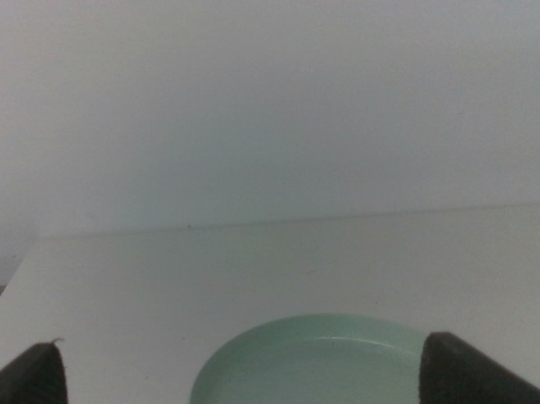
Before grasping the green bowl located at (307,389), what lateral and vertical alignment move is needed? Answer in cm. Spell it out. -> right: five centimetres, down: seventeen centimetres
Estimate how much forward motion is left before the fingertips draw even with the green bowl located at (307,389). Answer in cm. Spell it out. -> twenty-three centimetres
